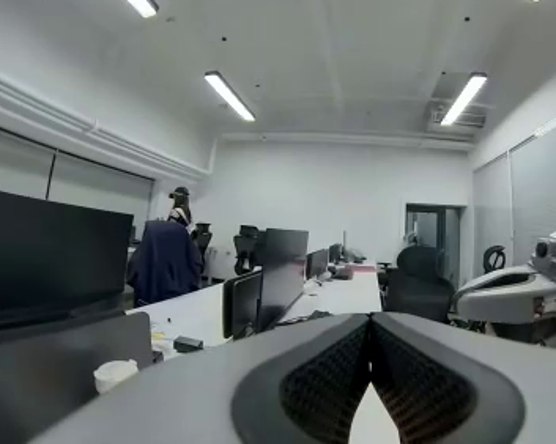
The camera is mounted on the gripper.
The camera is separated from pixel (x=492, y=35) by 160.8 cm.
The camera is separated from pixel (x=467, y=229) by 335.8 cm.
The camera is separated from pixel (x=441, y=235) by 380.7 cm.
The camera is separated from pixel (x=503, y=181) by 220.2 cm.
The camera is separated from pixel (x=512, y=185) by 197.9 cm.
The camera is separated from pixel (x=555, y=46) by 87.4 cm.
